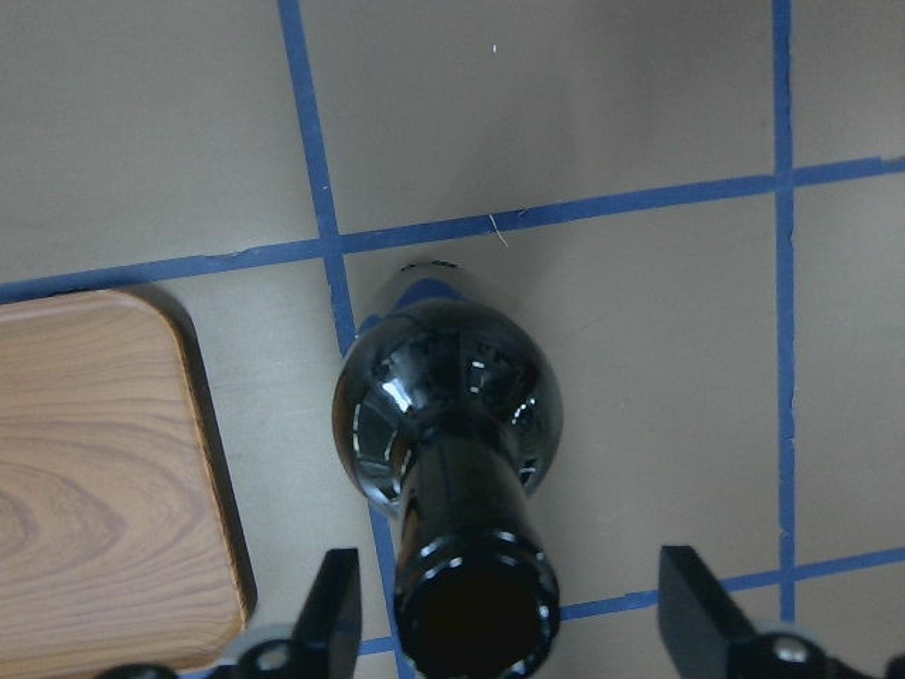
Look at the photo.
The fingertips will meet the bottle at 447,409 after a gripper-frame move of 1 centimetre to the left, 4 centimetres up and 2 centimetres forward.
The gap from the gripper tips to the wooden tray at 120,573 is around 30 centimetres.
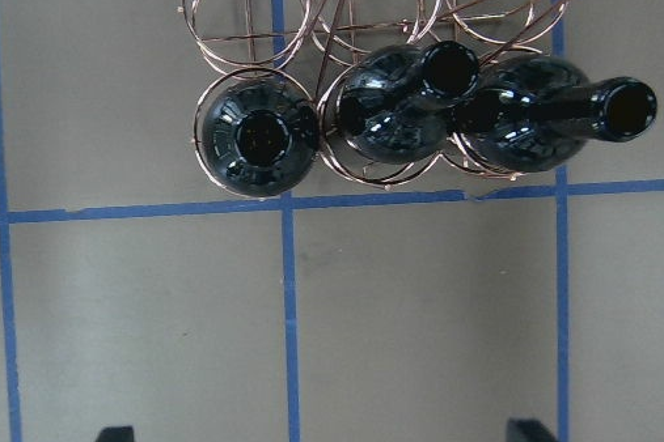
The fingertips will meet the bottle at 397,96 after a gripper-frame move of 5 centimetres to the right, 11 centimetres up and 17 centimetres forward.
